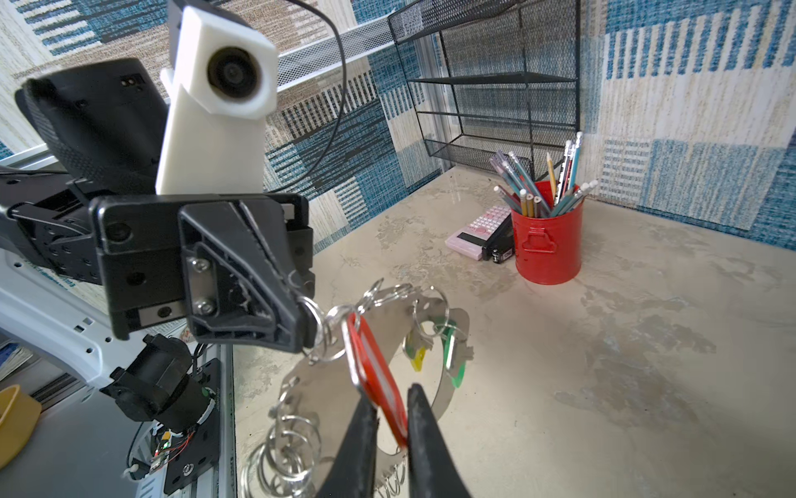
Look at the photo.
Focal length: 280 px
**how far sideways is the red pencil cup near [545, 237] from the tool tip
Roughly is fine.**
8 inches right.

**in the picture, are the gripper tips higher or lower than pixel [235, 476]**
Higher.

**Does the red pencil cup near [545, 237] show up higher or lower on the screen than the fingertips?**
Higher.

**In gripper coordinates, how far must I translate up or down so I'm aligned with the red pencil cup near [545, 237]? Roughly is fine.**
3 inches down.

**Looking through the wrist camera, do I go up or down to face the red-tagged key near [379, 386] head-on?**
Up.

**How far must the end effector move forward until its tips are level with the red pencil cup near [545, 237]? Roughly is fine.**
11 inches.

